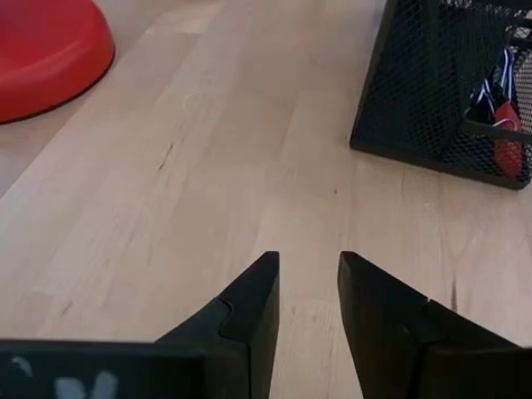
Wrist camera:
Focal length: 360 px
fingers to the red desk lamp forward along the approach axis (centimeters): 15.1
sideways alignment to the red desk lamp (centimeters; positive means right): -17.7
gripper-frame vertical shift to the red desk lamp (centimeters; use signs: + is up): 6.7
